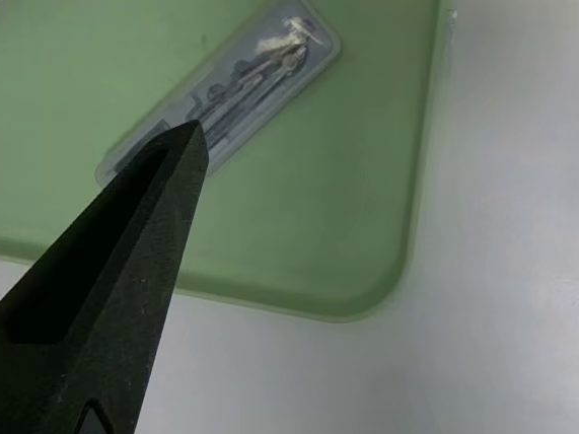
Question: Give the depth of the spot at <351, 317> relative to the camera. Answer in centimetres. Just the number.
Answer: 30.0

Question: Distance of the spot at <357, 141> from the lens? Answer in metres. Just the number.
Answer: 0.287

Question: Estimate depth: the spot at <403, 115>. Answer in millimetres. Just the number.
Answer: 279

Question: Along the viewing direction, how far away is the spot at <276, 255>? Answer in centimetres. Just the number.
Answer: 30.7

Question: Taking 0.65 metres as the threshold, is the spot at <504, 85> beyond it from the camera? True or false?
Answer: false

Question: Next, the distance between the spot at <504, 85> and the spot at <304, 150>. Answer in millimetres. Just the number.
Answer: 92

